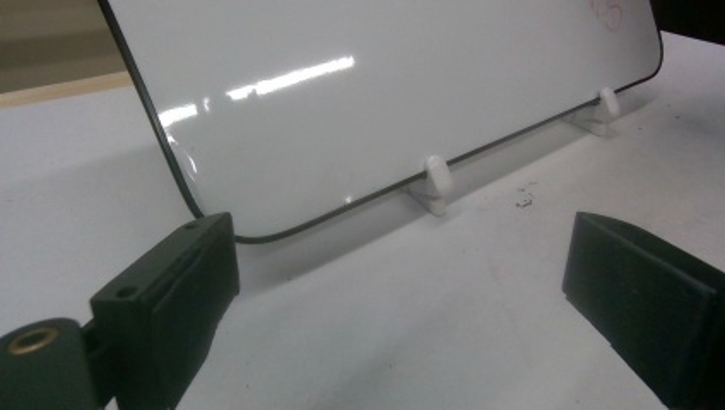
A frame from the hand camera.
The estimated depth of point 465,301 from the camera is 18 centimeters.
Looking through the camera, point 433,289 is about 18 centimeters away.
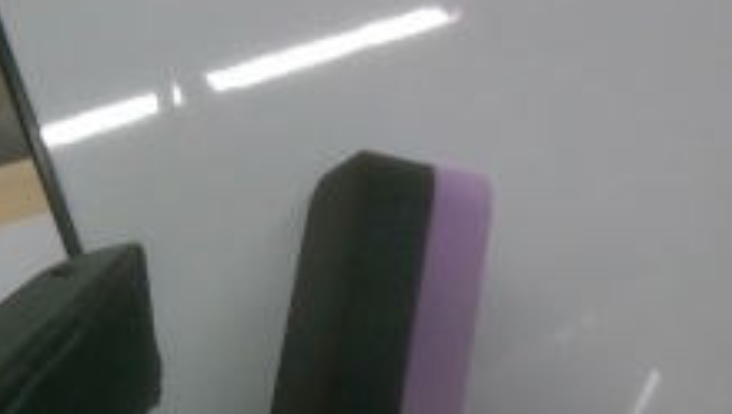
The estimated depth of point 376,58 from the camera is 19 centimeters.
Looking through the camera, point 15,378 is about 7 centimeters away.
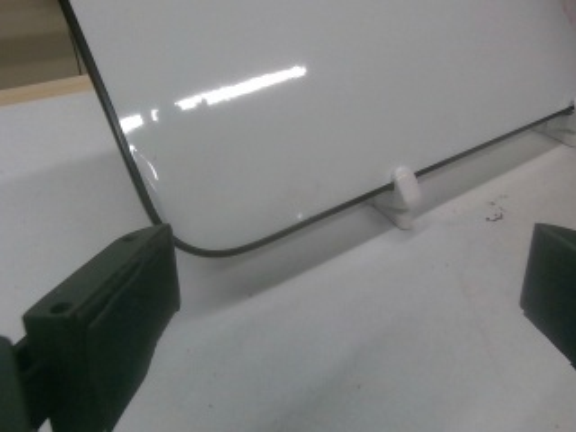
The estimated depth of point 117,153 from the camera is 28 centimeters.
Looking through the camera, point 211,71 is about 17 centimeters away.
